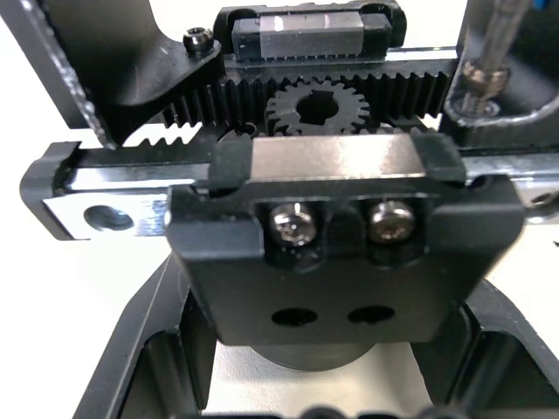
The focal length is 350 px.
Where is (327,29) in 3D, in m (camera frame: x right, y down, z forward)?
(0.009, -0.032, 0.061)

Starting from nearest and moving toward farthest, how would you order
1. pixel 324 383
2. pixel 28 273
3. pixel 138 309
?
pixel 138 309 → pixel 324 383 → pixel 28 273

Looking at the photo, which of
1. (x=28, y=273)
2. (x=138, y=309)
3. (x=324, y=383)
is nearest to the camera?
(x=138, y=309)

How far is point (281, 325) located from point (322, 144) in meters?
0.03

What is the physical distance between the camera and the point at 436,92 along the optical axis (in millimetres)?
61

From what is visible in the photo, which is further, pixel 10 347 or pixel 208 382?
pixel 10 347

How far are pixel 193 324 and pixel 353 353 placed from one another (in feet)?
0.13

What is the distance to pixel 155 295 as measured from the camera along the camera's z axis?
6.4cm

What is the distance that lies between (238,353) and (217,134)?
59 millimetres

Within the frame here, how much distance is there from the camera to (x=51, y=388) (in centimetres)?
8.7

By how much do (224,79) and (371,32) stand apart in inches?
1.07

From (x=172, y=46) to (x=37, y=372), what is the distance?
9.1 centimetres

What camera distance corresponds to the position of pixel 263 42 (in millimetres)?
62

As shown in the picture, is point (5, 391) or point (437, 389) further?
point (5, 391)

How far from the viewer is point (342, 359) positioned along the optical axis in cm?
8.1

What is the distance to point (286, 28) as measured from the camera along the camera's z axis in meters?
0.06

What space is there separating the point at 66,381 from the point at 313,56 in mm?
99

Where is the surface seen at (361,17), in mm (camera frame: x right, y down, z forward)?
(15, -36, 63)

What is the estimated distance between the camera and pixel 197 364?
0.208 ft

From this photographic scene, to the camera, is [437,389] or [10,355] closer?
[437,389]

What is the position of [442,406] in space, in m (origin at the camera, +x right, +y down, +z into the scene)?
(0.032, 0.039, 0.065)

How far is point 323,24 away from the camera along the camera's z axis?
62 millimetres

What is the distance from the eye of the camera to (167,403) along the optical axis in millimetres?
59
